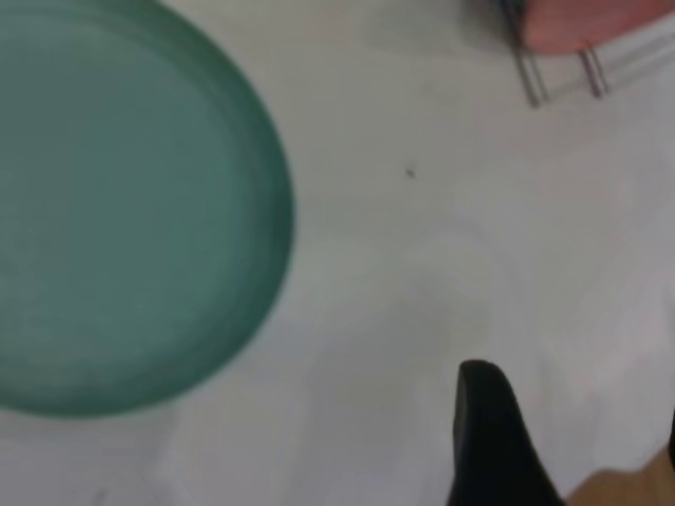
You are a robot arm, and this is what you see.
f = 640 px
Relative to the camera, the green plate at 117,211 sits at a depth of 304 mm.
The real-world distance between the green plate at 117,211 and the spot at 321,336 is approximately 125 mm.
Seen from the camera, the spot at 352,106 lies at a depth of 395 mm.
The spot at 553,55 lies at roughly 515 mm from the camera.
Of the spot at 299,104 and the spot at 143,127, the camera is farther from the spot at 299,104.
When the spot at 321,336 and the spot at 490,342 are compared by camera distance, the farther is the spot at 490,342.
